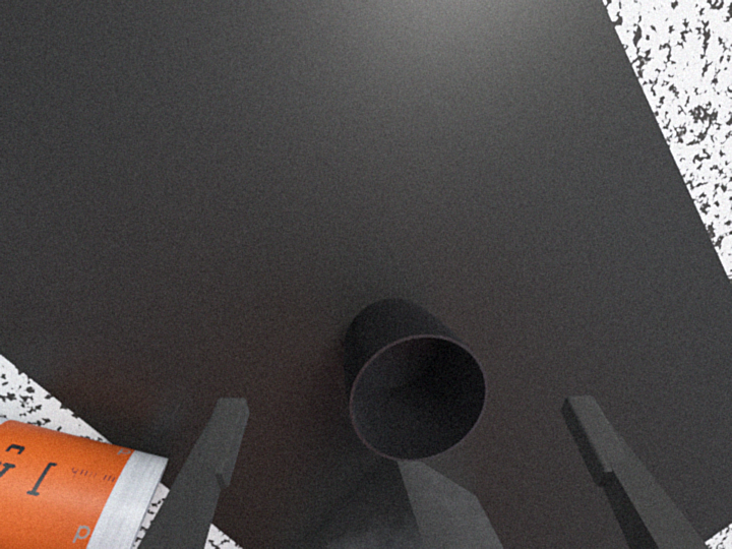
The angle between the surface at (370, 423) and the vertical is 2°.
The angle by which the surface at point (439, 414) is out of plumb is 3°.
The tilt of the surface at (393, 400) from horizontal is 84°.
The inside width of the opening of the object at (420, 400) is 2.1 inches.
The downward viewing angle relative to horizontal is 73°.
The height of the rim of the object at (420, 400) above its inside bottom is 1.9 inches.
